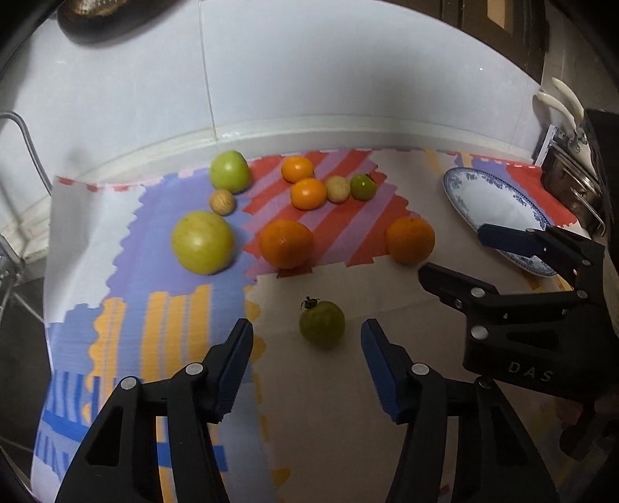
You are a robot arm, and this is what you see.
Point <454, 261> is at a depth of 0.189 meters.
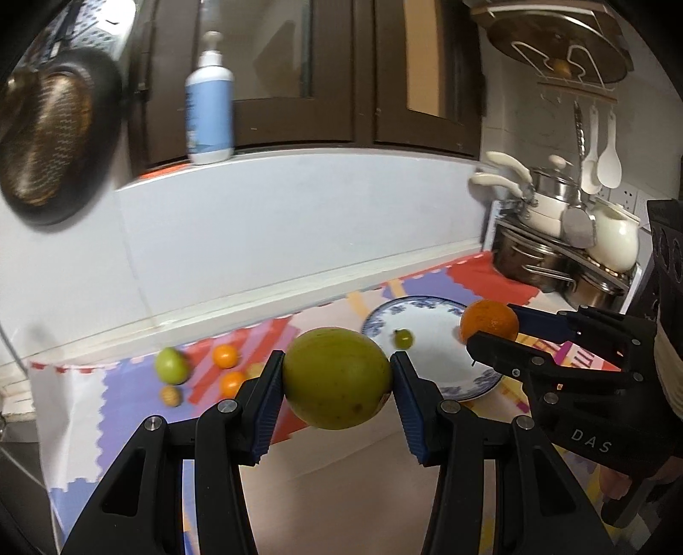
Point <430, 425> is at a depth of 0.067 meters.
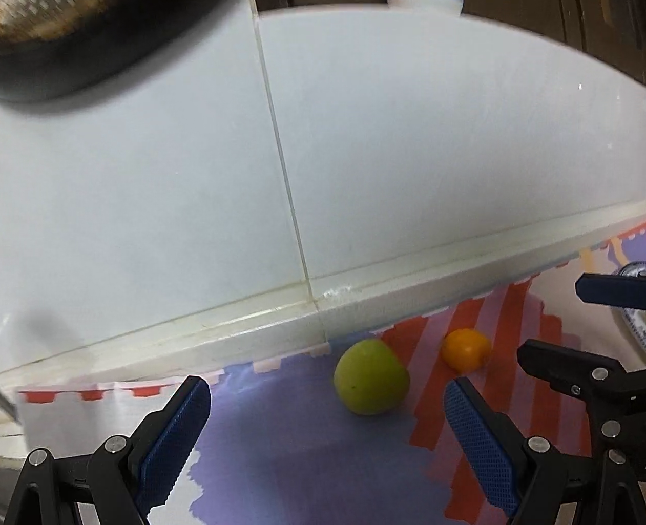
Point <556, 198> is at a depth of 0.252 meters.
